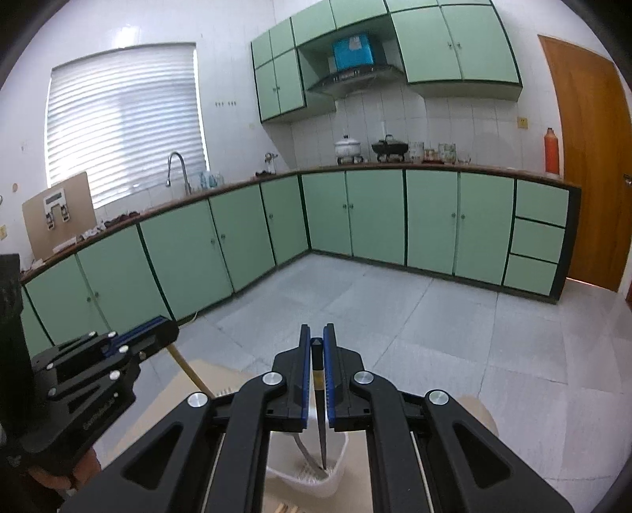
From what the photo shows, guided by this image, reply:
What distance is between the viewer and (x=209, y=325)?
143.7 cm

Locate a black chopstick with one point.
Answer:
(320, 426)

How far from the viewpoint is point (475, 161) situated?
1467 millimetres

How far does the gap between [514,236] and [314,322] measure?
4.372 feet

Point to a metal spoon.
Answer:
(304, 451)

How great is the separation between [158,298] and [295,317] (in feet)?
2.915

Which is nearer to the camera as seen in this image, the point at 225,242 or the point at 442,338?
the point at 442,338

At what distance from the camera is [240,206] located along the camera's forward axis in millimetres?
1616

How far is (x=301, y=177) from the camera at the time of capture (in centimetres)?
201.2

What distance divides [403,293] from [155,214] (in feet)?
5.323

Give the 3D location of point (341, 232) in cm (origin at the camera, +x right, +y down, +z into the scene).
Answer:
(21.1, -30.0, 199.9)

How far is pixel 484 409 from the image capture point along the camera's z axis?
265mm

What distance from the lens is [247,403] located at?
0.204ft

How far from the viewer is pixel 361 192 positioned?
171.1 centimetres

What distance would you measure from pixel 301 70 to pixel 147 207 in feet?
5.734

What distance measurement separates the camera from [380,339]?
1159mm

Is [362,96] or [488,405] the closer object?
[488,405]

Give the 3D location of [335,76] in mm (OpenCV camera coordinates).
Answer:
(151, -1488, 1441)

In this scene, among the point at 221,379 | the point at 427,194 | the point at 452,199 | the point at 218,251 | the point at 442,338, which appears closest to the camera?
the point at 221,379
